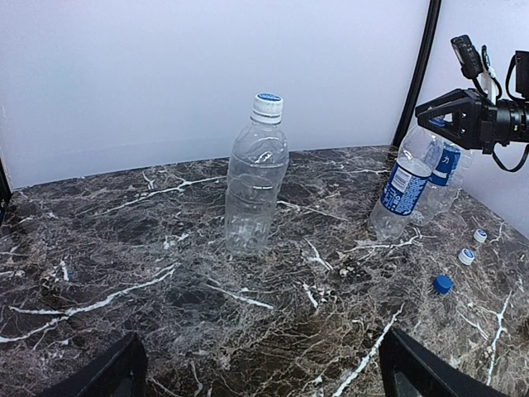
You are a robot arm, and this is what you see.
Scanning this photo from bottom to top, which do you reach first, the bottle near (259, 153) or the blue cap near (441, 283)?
the blue cap

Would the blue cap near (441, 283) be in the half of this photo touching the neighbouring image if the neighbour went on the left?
no

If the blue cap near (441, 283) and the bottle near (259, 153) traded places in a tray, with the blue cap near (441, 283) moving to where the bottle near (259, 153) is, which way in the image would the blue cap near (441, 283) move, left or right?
left

